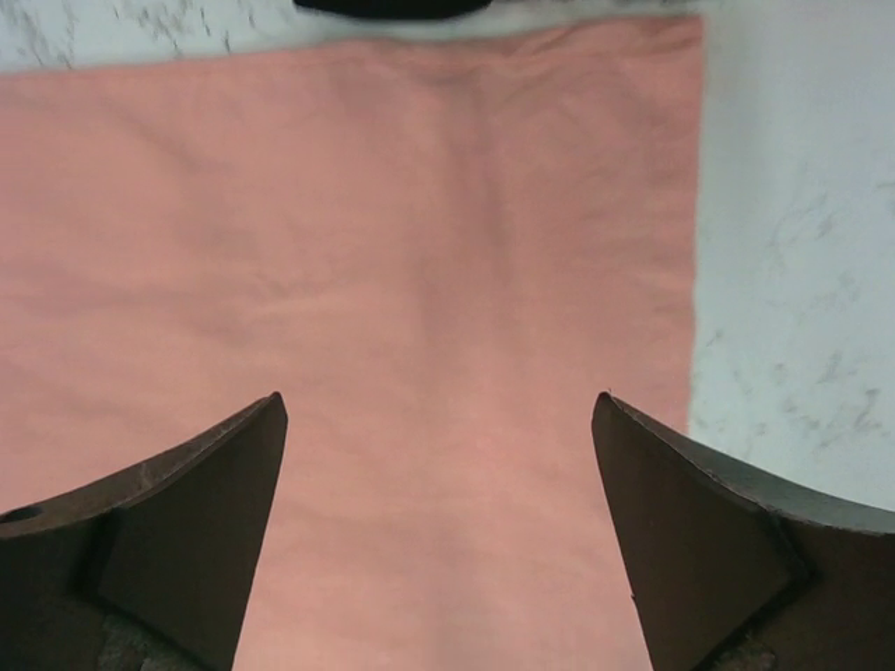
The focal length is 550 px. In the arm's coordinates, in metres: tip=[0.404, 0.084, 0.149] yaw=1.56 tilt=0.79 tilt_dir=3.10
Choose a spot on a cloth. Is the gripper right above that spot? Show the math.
Cloth: pixel (430, 241)
Spot straight below the gripper: (433, 358)
Gap right in the picture ≈ -0.001 m
Gap up in the picture ≈ 0.059 m
Picture right, in the arm's axes = (cos(yaw), sin(yaw)) = (cos(1.56), sin(1.56)) = (0.011, 1.000)
Picture up, in the arm's axes = (-sin(yaw), cos(yaw)) = (-1.000, 0.011)
Move = gap right × picture right + gap up × picture up = -0.001 × (0.011, 1.000) + 0.059 × (-1.000, 0.011) = (-0.059, 0.000) m
Goal = tip + move = (0.404, 0.084) + (-0.059, 0.000) = (0.345, 0.084) m
Length of the move = √((-0.059)² + 0.000²) = 0.059 m
Lined up (within 0.02 m)? 0.059 ≥ 0.02, so no
